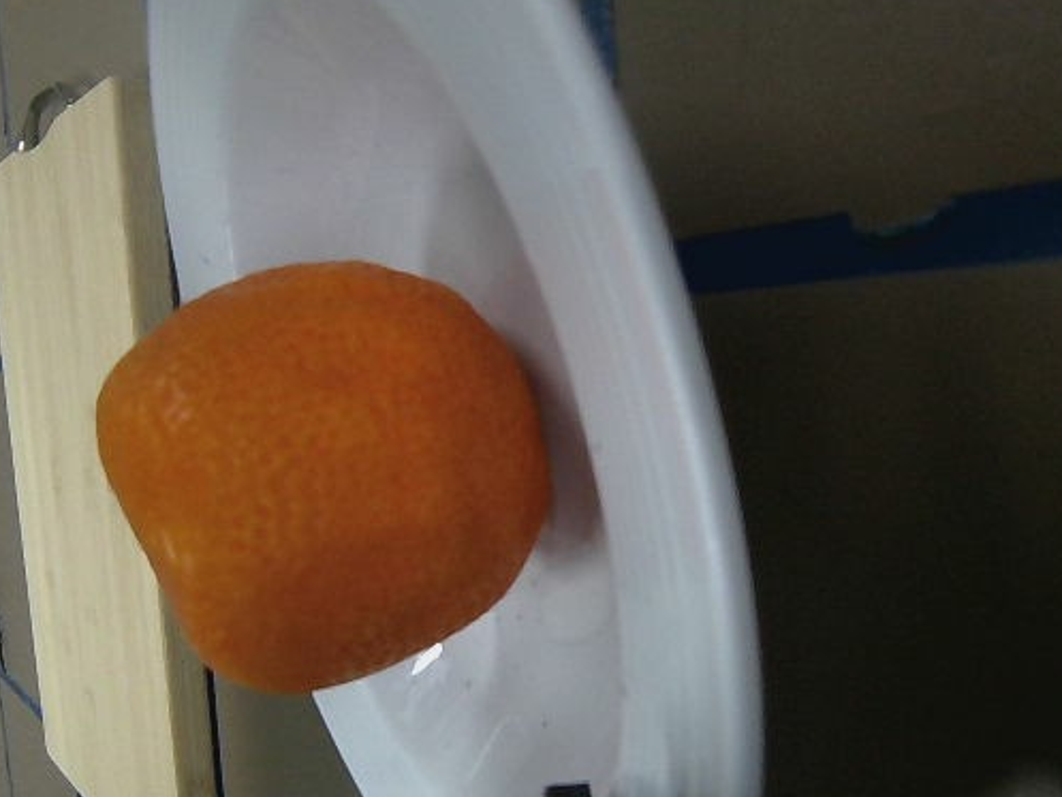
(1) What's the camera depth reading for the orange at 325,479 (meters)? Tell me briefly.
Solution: The camera is 0.152 m from the orange at 325,479.
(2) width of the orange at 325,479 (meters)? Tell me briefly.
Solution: Around 0.069 m across.
